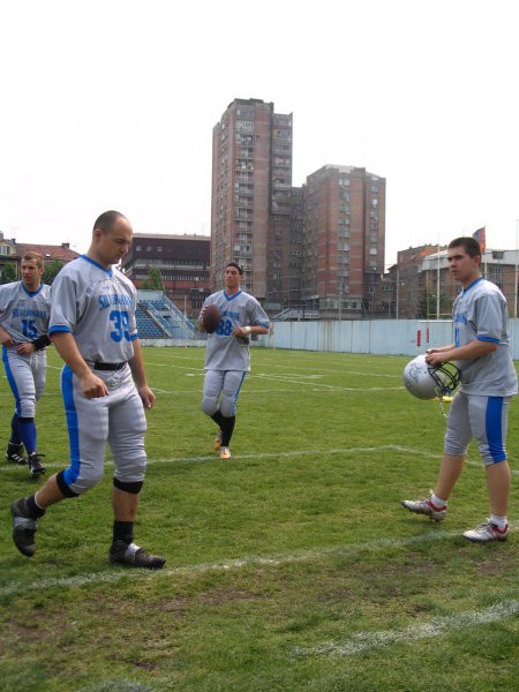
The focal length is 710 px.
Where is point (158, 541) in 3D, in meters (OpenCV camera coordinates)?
(-0.68, 1.31, 4.73)

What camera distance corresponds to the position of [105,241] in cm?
426

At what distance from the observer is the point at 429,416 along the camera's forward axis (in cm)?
1150

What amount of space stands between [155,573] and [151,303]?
58635mm

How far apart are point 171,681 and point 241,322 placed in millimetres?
5505

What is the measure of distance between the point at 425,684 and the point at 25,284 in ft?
18.1

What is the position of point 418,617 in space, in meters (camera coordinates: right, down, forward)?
(0.79, 1.35, 3.52)

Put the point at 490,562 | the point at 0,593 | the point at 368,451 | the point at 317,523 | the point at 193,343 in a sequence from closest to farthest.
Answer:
the point at 0,593 → the point at 490,562 → the point at 317,523 → the point at 368,451 → the point at 193,343

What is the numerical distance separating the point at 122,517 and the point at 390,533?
6.25 feet

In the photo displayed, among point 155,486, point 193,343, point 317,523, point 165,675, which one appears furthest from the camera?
point 193,343

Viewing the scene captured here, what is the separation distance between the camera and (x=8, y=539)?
4.67m

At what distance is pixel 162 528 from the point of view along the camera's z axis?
16.5 ft

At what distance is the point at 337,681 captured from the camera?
283 centimetres

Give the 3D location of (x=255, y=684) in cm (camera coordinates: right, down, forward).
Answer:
(-2, 134, 280)

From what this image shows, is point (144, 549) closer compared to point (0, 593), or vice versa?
point (0, 593)

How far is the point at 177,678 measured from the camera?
2.85 metres

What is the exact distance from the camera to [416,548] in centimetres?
468

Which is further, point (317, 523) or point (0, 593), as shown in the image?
point (317, 523)

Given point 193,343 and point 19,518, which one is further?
point 193,343

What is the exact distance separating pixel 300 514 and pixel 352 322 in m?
37.5

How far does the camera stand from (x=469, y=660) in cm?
305

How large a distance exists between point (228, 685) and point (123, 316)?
2.33 meters

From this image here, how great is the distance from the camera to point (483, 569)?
4.31 metres
